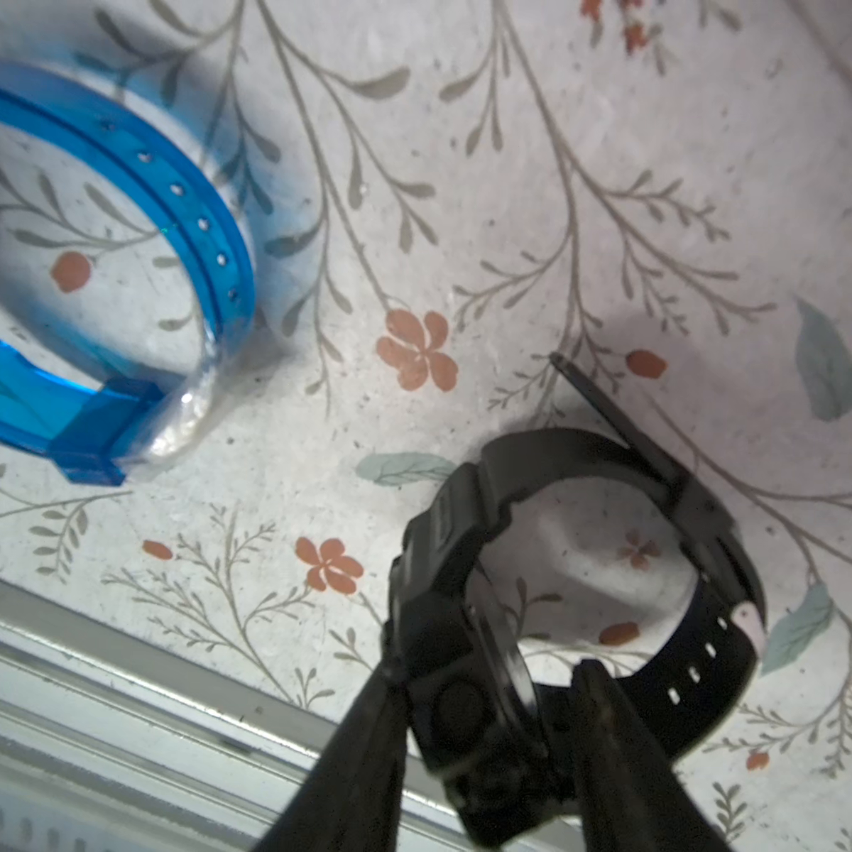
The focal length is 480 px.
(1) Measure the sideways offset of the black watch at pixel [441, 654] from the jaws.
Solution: 9 millimeters left
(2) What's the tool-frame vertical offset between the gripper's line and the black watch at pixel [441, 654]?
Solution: 16 millimeters up
